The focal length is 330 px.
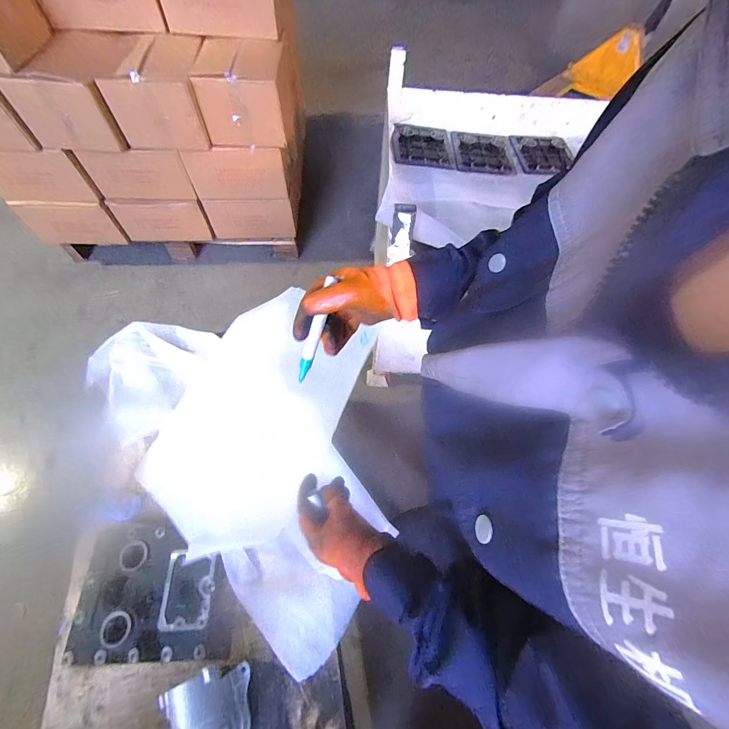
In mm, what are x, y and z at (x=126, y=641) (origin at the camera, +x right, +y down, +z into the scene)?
(-407, 474, 573)

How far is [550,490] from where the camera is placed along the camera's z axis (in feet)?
0.482

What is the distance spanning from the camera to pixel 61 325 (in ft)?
4.993

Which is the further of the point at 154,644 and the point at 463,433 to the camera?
the point at 154,644

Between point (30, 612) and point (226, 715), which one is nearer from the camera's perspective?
point (226, 715)

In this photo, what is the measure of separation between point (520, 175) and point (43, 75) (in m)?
1.568

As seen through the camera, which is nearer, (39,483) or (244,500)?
(244,500)

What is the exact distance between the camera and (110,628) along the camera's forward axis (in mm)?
582

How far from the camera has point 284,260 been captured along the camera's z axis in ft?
5.512

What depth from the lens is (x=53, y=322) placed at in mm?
1514

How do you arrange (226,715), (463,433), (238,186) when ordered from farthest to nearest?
(238,186) → (226,715) → (463,433)

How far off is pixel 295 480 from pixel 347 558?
367mm

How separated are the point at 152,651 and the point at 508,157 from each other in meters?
1.603

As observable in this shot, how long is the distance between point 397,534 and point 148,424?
0.617m

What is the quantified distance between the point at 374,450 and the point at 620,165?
109.0cm

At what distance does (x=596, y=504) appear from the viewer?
0.437 feet

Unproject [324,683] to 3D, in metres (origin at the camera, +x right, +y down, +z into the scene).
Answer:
(-0.068, 0.539, 0.566)

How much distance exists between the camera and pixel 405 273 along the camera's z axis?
366 millimetres

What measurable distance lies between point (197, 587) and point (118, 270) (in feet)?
5.282

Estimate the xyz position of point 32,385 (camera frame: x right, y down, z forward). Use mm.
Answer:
(-1369, 85, 1377)

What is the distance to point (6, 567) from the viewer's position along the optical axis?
986mm

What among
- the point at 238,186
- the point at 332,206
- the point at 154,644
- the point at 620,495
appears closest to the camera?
the point at 620,495

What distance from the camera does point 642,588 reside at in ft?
0.366
